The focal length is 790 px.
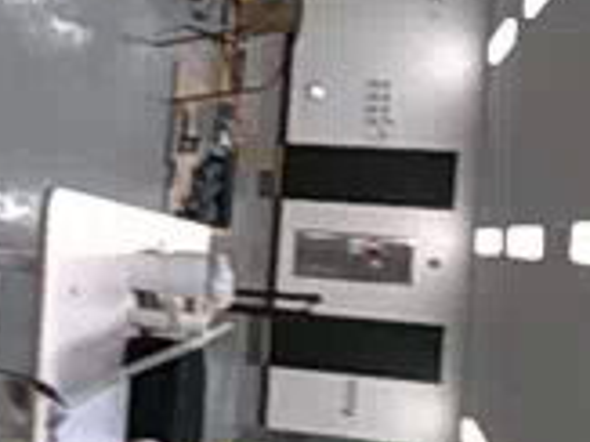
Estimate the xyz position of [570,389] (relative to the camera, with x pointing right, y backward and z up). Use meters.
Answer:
(1.915, -5.819, -1.197)

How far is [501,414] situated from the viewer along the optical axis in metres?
7.893

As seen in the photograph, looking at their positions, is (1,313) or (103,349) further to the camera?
(1,313)

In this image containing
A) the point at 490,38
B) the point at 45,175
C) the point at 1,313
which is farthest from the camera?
the point at 490,38

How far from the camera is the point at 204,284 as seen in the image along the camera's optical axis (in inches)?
58.46

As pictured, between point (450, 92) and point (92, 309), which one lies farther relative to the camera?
point (450, 92)

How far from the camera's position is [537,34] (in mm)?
7666

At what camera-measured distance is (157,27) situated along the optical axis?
419.6cm

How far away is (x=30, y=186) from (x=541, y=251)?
525.7cm

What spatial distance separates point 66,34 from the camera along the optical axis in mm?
2920

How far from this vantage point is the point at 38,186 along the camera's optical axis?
2.777m

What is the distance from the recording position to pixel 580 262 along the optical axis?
5.830 meters

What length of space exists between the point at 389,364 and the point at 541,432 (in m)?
3.471

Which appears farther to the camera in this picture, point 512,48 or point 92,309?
point 512,48

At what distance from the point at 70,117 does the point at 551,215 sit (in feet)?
15.691

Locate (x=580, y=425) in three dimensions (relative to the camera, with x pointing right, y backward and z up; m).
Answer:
(1.881, -5.498, -1.373)

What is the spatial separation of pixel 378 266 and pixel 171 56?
560.7 cm

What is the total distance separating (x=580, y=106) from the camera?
20.286ft

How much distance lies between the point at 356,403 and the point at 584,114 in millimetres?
5057

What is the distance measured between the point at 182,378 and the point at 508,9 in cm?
830.4

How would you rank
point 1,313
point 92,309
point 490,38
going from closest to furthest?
point 92,309 < point 1,313 < point 490,38

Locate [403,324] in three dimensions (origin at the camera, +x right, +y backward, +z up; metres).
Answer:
(1.271, -9.735, -1.256)

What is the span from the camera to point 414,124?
9442mm
